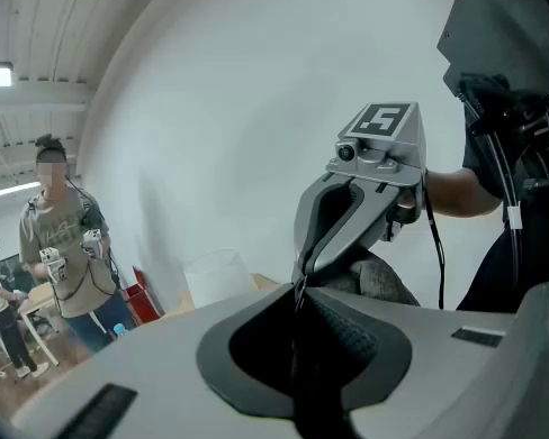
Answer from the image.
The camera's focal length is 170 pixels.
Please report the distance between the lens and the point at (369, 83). ~34.2 centimeters
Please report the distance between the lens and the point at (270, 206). ~60.4 centimeters
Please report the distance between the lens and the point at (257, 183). ~60.3 centimeters
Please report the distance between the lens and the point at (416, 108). ~11.4 centimeters
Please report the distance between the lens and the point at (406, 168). ~12.6 centimeters
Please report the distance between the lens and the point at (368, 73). ~33.2 centimeters
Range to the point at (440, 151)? ~30.8 centimeters
